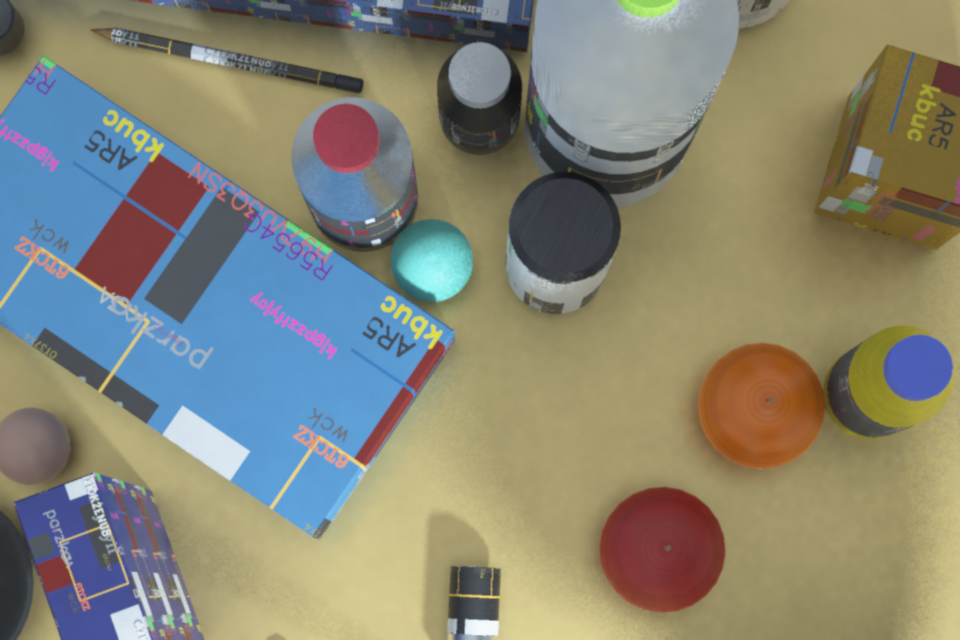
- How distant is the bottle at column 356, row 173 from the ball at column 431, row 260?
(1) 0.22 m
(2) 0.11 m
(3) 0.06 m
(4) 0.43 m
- (2)
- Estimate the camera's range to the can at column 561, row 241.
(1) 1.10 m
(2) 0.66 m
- (1)
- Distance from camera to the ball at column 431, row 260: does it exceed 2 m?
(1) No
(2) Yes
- (1)
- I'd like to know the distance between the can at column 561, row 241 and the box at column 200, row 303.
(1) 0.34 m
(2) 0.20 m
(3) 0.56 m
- (2)
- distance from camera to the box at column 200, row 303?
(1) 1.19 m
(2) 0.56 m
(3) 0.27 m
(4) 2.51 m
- (1)
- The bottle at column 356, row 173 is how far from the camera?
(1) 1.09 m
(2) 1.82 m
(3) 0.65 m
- (1)
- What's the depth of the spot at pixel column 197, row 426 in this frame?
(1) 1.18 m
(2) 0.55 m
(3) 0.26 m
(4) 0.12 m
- (1)
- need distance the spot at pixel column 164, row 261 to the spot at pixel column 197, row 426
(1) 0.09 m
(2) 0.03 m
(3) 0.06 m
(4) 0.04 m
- (1)
